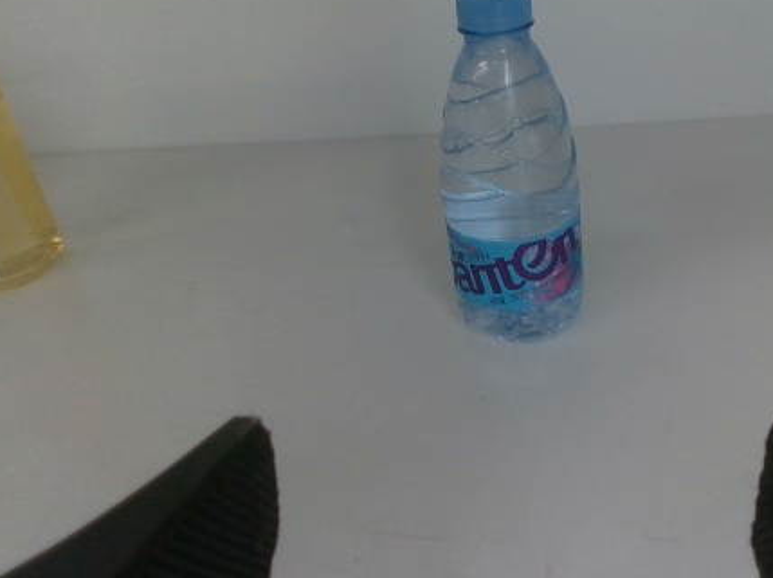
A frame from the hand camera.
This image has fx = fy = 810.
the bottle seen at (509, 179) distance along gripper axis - 24 centimetres.
